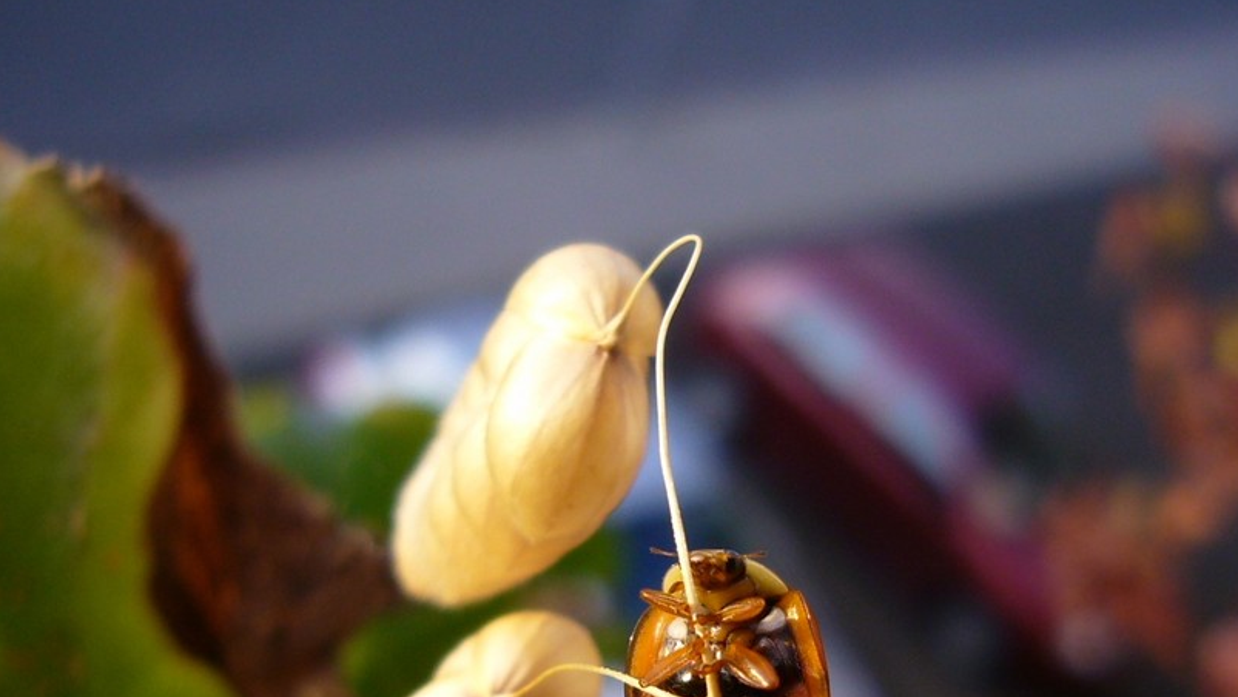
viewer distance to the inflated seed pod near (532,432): 6 centimetres.
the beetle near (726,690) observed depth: 6 centimetres.
